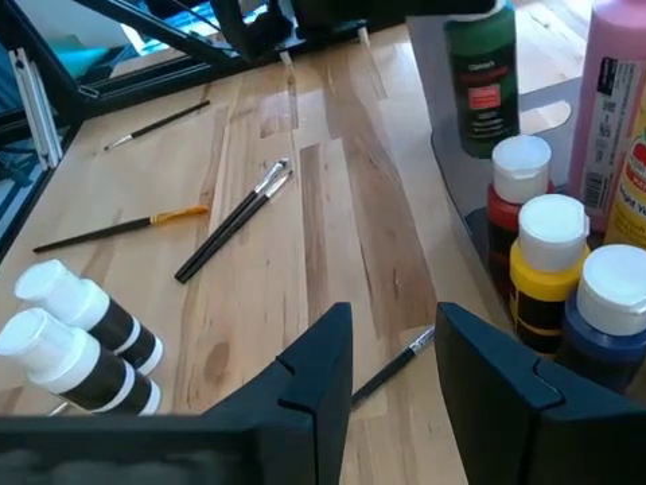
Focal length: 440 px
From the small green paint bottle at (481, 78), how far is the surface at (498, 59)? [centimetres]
1.1
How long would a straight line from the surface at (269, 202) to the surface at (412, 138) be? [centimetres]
14.4
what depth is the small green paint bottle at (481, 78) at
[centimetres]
20.6
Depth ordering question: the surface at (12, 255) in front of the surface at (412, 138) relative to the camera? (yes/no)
no
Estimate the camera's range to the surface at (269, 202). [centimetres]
39.9
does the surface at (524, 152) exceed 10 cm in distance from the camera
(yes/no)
yes
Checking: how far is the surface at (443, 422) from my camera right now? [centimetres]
22.9
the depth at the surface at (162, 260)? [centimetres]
38.7
